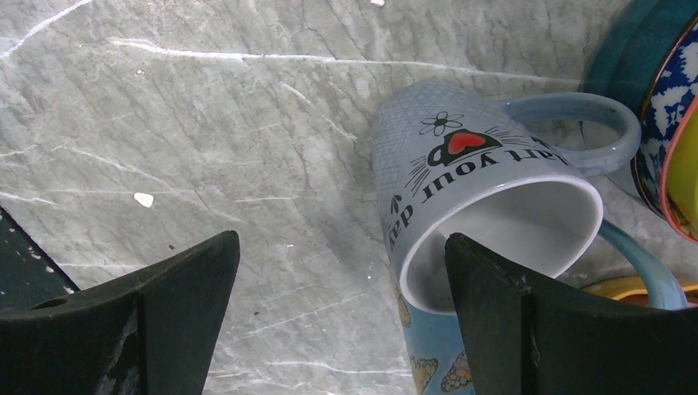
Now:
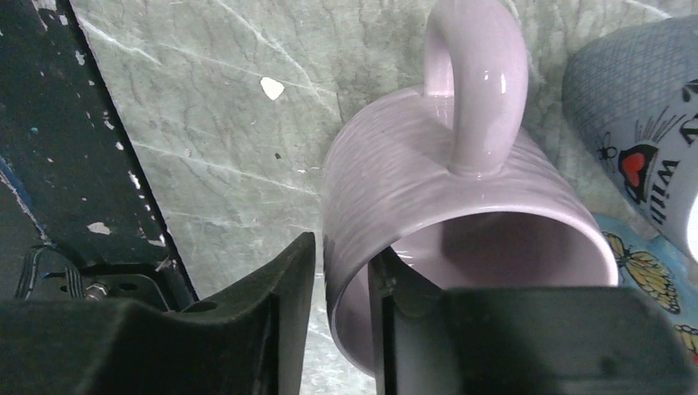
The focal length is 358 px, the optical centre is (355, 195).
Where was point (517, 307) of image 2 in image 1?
on the gripper
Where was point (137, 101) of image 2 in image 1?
[50, 234]
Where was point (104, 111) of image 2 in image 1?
[29, 247]
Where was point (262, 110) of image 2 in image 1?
[144, 217]
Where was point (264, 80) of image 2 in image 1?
[136, 195]
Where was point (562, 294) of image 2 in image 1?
on the gripper
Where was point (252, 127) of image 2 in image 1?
[142, 231]
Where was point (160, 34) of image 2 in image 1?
[47, 184]
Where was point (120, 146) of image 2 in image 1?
[50, 269]
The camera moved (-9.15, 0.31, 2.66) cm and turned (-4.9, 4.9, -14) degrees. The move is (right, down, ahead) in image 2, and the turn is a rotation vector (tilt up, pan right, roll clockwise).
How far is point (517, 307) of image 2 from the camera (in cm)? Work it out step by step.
Match in image 1: it moves with the camera, so can't triangulate
Depth ≈ 3.3 cm
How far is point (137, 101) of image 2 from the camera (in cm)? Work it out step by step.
Match in image 1: (50, 234)
Lens distortion: small
Corrected for the turn = (50, 234) rotated by (4.9, -4.9, 14) degrees = (-5, 120)
Shift in x = -5 - 137 = -142 px
Pixels from centre = -5 - 355 = -360 px
Depth = (focal length × move right - pixels from centre × move ahead) / shift = (358 × (-9.15) - (-360) × 2.66) / (-142) = (-3275.7 - (-957.6)) / (-142) = -2318.1 / (-142) = 16.3 cm
